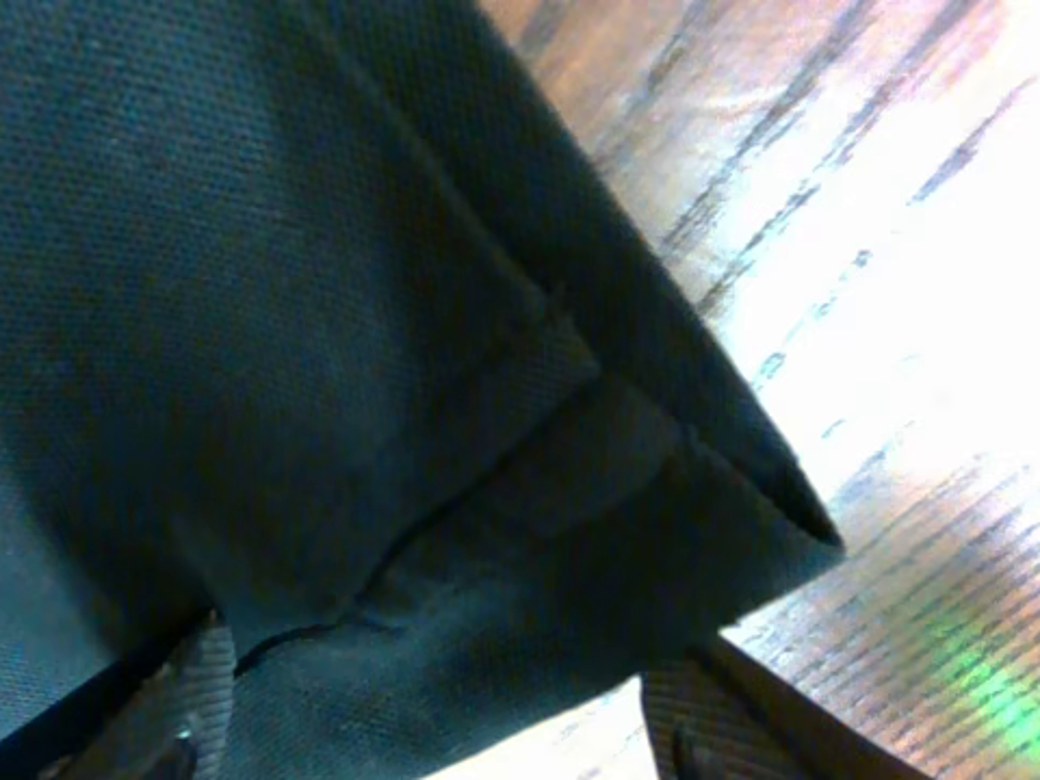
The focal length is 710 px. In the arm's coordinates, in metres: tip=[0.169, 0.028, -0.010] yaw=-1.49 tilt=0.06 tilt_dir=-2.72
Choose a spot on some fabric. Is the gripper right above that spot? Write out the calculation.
Fabric: at (230, 343)
Going straight down, the gripper lands at: (432, 644)
Gap right in the image ≈ -0.021 m
Gap up in the image ≈ 0.045 m
Image right, in the arm's axes = (cos(yaw), sin(yaw)) = (cos(-1.49), sin(-1.49)) = (0.081, -0.997)
Image up, in the arm's axes = (-sin(yaw), cos(yaw)) = (0.997, 0.081)
Move = gap right × image right + gap up × image up = -0.021 × (0.081, -0.997) + 0.045 × (0.997, 0.081) = (0.043, 0.025) m
Target = tip + move = (0.169, 0.028) + (0.043, 0.025) = (0.212, 0.053) m
Length of the move = √(0.043² + 0.025²) = 0.050 m
Lined up (within 0.02 m)? 0.050 ≥ 0.02, so no
